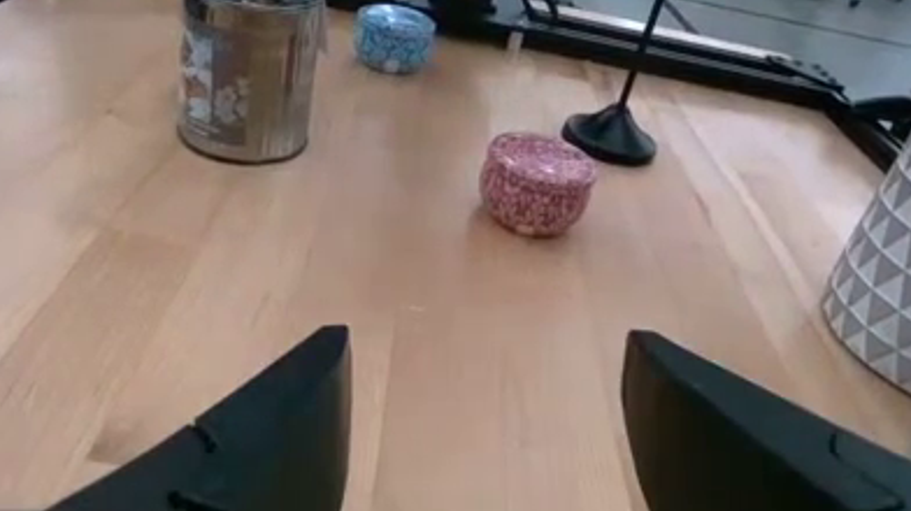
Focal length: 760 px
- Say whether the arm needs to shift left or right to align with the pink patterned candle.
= right
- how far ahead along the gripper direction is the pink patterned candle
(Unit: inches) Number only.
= 11.5
